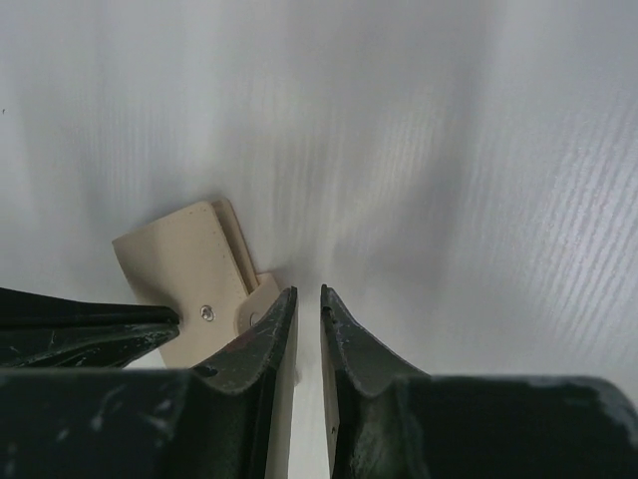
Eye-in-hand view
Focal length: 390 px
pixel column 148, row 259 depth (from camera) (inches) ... 7.9
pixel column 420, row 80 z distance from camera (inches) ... 5.6
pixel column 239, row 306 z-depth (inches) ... 7.2
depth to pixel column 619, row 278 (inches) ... 5.3
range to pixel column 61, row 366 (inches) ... 6.7
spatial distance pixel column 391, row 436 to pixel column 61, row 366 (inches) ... 7.1
